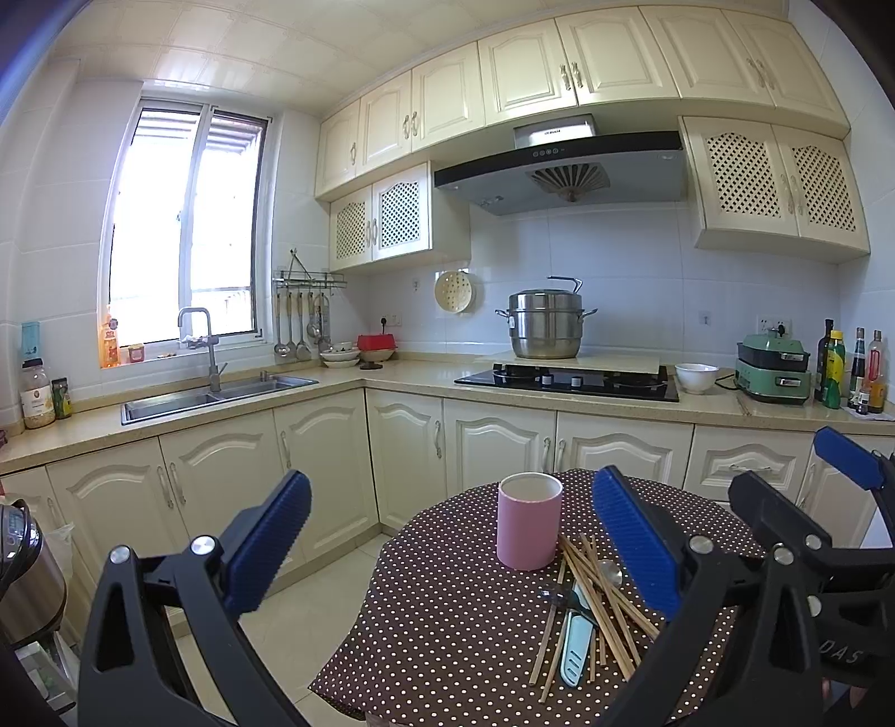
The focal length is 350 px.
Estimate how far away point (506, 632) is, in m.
0.284
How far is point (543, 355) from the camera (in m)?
1.196
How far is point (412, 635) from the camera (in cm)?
28.4
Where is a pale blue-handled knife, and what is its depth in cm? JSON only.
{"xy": [576, 649], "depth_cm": 23.9}
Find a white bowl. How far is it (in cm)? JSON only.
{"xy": [695, 378], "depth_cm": 86.8}
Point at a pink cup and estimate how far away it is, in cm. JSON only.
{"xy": [528, 520], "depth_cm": 37.8}
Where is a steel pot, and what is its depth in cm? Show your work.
Pixel: (545, 325)
Edges: (510, 341), (582, 307)
Apparent span = sqrt((582 - 510)^2 + (341 - 307)^2) = 80 px
True span ≈ 29.4 cm
Depth = focal length * true span / apparent span = 350 * 29.4 / 80 = 128.6 cm
